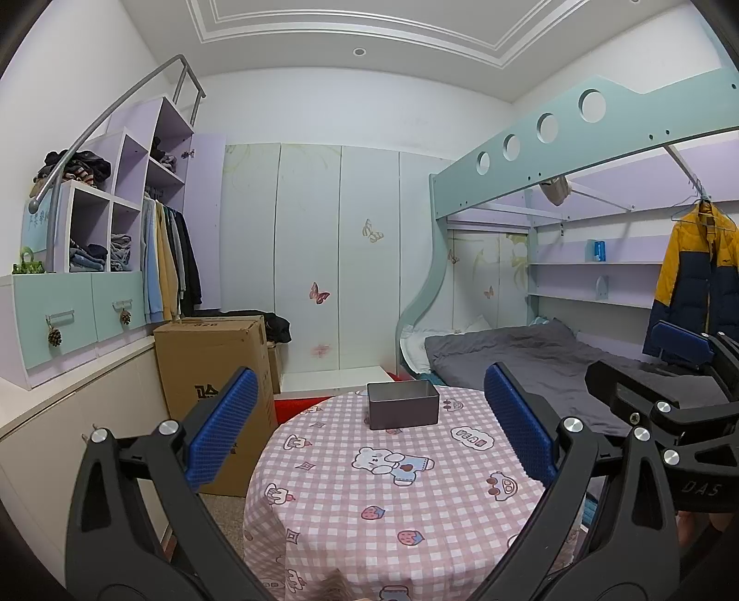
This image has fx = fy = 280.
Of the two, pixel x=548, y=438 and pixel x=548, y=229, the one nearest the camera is pixel x=548, y=438.
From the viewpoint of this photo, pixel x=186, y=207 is one hundred forty centimetres away.
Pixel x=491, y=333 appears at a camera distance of one hundred sixty-five centimetres.
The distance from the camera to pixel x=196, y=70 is one hundred thirty-six centimetres.
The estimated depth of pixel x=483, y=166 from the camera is one hundred thirty-one centimetres.
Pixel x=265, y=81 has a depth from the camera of one hundred fifty-seven centimetres.
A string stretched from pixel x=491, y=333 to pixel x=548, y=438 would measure one hundred seventy-five centimetres.
